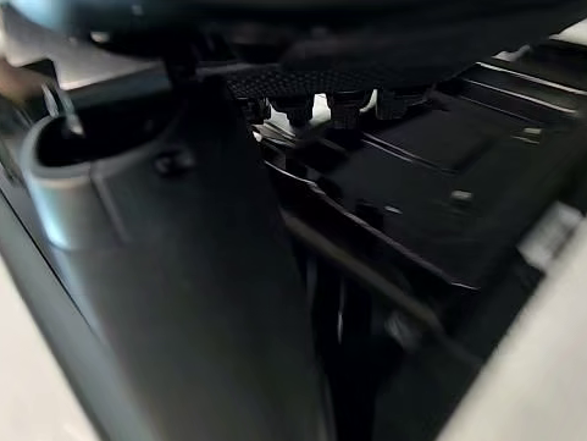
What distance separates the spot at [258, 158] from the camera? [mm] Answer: Close to 66 mm.
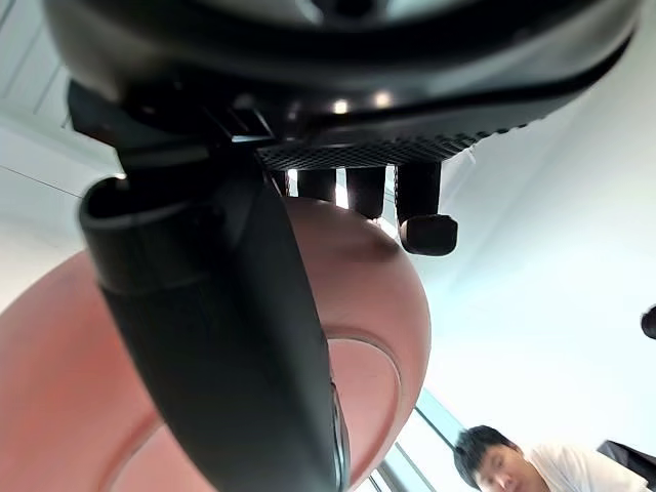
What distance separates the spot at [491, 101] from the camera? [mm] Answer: Close to 54 mm.
